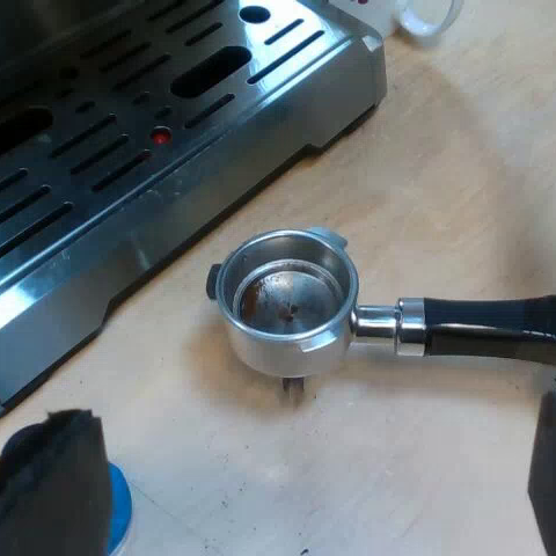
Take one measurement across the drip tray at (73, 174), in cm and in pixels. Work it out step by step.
Actual span ≈ 13.3 cm
Opposite edges: (20, 66), (176, 254)
Span in pixels = √((176 − 20)² + (254 − 66)²) = 244 px
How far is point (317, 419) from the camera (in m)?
0.339
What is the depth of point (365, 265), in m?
0.395
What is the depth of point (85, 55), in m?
0.389
